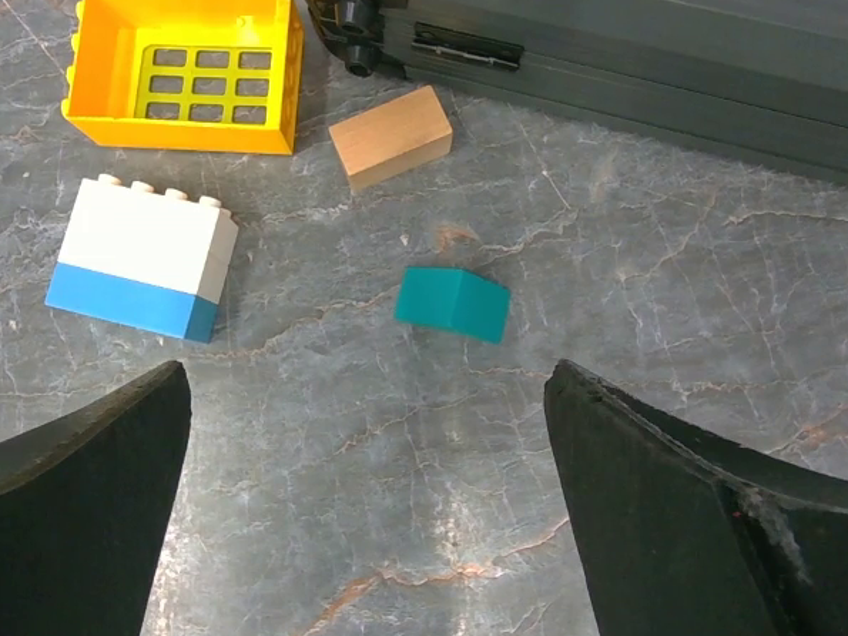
Q: Would a right-to-left scan of this photo reach the yellow grid block @ (183, 69) before the tan block @ (391, 134)? Format: JSON
A: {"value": "no"}
Q: Suppose the tan block @ (391, 134) and the white-and-blue brick @ (144, 261) swapped positions. From the camera's view, which side of the white-and-blue brick @ (144, 261) would the tan block @ (391, 134) sit on, right or left? Format: JSON
A: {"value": "left"}
Q: If y counts upward from the bottom of the image, does min(y of the white-and-blue brick @ (144, 261), y of the yellow grid block @ (183, 69)) equal the y of the white-and-blue brick @ (144, 261)? Format: JSON
A: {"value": "yes"}
Q: If I want to set a napkin beside the white-and-blue brick @ (144, 261) on the side away from the small teal block @ (453, 304), which side of the white-and-blue brick @ (144, 261) is that in the image, right or left? Format: JSON
A: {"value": "left"}
Q: Is the right half of the image free of the yellow grid block @ (183, 69)? Format: JSON
A: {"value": "yes"}
Q: Calling sorted(objects, key=lambda o: o.y) on pixel coordinates with y pointing down, which is first, the yellow grid block @ (183, 69) or the white-and-blue brick @ (144, 261)? Format: JSON
A: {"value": "the yellow grid block"}
